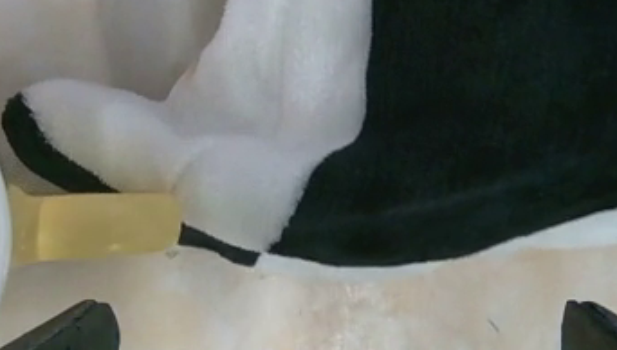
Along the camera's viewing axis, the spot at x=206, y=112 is 9 in out.
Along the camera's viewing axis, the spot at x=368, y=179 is 7 in out.
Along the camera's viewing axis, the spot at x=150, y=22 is 11 in out.
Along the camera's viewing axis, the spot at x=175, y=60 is 11 in out.
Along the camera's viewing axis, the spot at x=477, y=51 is 7 in out.
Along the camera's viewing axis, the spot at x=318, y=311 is 11 in out.
